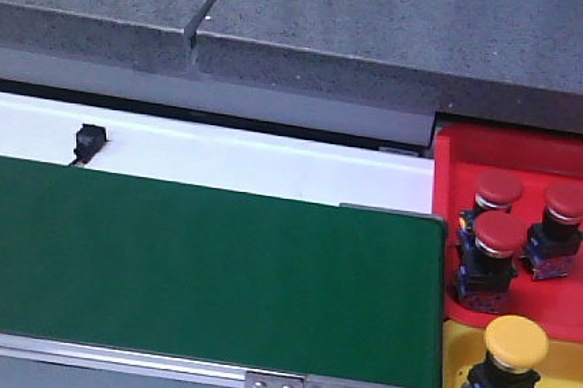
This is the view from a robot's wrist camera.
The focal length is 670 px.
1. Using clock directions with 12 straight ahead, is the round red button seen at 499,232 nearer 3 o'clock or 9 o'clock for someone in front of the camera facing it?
9 o'clock
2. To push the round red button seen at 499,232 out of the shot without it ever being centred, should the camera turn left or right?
left
